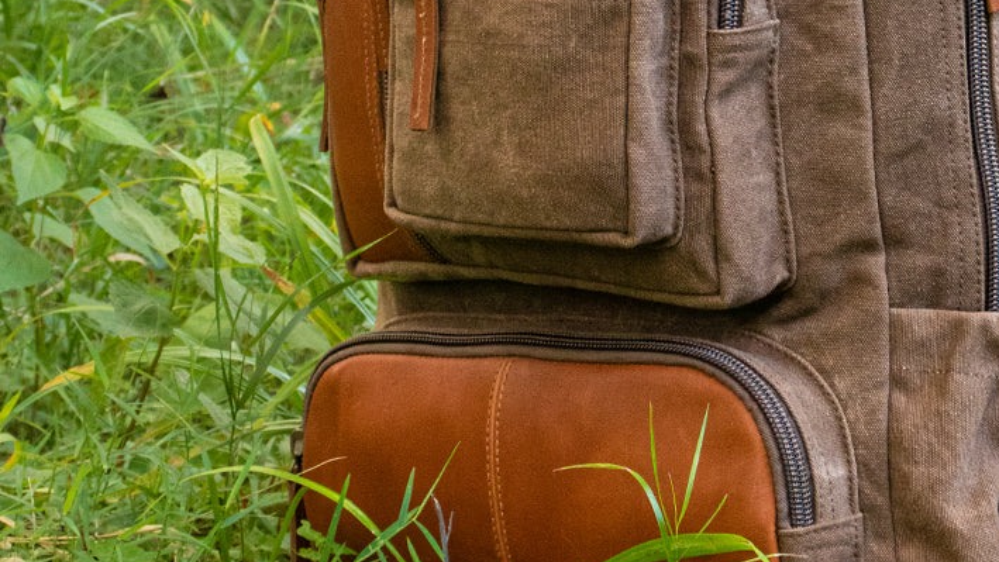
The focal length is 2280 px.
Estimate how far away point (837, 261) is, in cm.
86.7
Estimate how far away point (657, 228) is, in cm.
83.5
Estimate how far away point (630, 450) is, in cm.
85.2
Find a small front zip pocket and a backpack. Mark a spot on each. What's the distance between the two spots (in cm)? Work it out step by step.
Small front zip pocket: at (578, 466), depth ≈ 85.1 cm
Backpack: at (730, 96), depth ≈ 85.1 cm
Offset in the image plane ≈ 14.9 cm
Depth offset = 85.1 − 85.1 = 0.0 cm
Total distance = √(offset in the image plane² + depth offset²) = √(14.9² + 0.0²) = 14.9 cm
